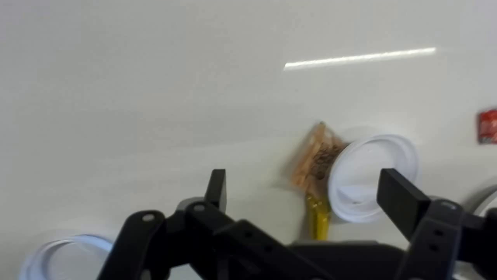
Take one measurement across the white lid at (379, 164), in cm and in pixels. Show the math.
Physical size ≈ 9.7 cm
Opposite edges: (334, 211), (405, 138)
Apparent size = √((405 - 334)² + (211 - 138)²) = 102 px
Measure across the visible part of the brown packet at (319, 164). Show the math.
Physical size ≈ 6.2 cm
Opposite edges: (306, 192), (334, 135)
Apparent size = √((334 - 306)² + (192 - 135)²) = 64 px
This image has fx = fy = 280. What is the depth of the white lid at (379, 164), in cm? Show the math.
Depth = focal length · physical size / apparent size = 280 · 9.7 / 102 = 26.6 cm
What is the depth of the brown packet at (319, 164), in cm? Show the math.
Depth = focal length · physical size / apparent size = 280 · 6.2 / 64 = 27.1 cm
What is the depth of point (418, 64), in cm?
25.5
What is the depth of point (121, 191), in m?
0.259
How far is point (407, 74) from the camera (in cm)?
25.6
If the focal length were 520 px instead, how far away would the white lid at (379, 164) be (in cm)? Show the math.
Depth = focal length · physical size / apparent size = 520 · 9.7 / 102 = 49.5 cm
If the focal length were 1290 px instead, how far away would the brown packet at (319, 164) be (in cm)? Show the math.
Depth = focal length · physical size / apparent size = 1290 · 6.2 / 64 = 125.0 cm
